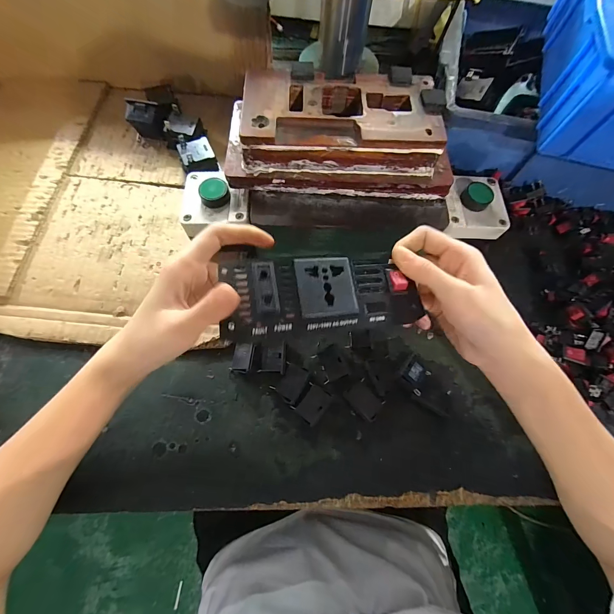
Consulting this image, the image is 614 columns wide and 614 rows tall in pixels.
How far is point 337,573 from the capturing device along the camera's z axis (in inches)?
12.88

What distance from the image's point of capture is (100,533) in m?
0.823

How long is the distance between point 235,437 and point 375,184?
27.0cm

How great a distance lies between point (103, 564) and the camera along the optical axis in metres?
0.795

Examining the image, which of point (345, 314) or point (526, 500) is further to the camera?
point (526, 500)

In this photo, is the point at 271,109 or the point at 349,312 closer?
the point at 349,312

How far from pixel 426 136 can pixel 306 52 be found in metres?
0.239

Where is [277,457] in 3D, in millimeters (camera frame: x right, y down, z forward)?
(-27, 137, 275)

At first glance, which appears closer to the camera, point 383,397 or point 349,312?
point 349,312

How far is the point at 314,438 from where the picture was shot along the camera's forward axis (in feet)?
0.929

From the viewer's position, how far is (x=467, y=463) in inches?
10.91

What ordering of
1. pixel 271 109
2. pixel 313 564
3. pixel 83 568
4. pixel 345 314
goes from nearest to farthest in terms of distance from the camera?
pixel 345 314 → pixel 271 109 → pixel 313 564 → pixel 83 568

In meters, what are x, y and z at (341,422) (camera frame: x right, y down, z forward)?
(0.033, 0.110, 0.288)

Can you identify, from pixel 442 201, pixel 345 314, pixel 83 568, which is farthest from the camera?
pixel 83 568

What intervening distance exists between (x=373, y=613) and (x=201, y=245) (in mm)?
389

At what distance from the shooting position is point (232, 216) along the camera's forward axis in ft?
0.984

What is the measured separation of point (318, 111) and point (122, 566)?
111.8 cm

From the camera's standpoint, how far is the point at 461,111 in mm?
304

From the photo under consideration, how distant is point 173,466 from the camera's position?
0.873ft

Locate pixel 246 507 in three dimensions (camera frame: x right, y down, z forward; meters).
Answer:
(-0.052, 0.170, 0.258)

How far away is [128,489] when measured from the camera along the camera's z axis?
0.255 metres

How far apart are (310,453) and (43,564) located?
100.7 cm

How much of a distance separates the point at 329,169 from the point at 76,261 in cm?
28.3
